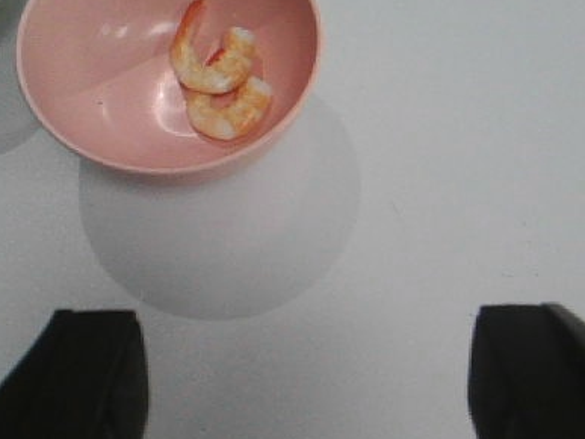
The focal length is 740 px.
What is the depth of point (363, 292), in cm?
34.4
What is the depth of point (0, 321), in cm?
33.5
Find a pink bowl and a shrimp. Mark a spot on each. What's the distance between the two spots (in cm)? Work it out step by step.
Pink bowl: at (100, 85), depth ~ 36.7 cm
Shrimp: at (224, 123), depth ~ 36.1 cm
Gap across the image ~ 6.4 cm
Depth gap = 36.7 - 36.1 = 0.6 cm
Total distance = sqrt(gap across the image**2 + depth gap**2) = sqrt(6.4**2 + 0.6**2) = 6.4 cm
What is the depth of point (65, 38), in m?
0.351
